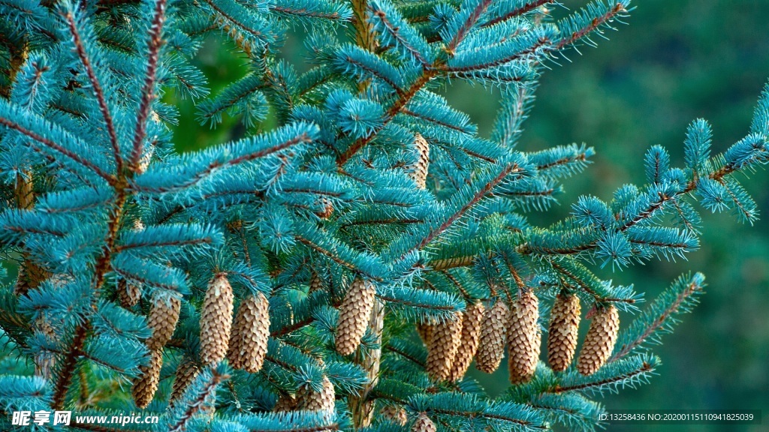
[INFO] the upright pine cone at (523, 338) measured width: 32 mm
[INFO] point-to-point distance the pine branch at (96, 88)–the upright pine cone at (523, 338): 479 mm
[INFO] distant one of the pine branch at (96, 88), the upright pine cone at (523, 338): the upright pine cone
